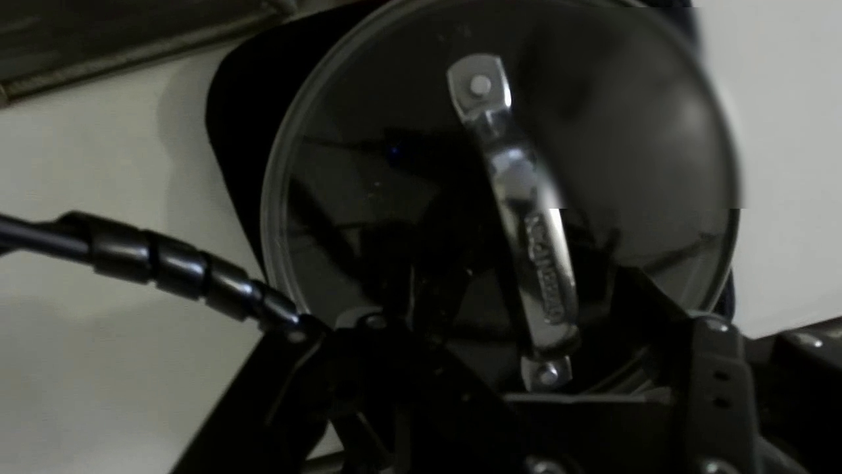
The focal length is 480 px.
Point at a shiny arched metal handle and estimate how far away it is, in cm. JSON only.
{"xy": [527, 195], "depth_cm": 13.2}
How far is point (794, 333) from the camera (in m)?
0.12
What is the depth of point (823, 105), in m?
0.19
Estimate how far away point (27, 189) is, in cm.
18.0
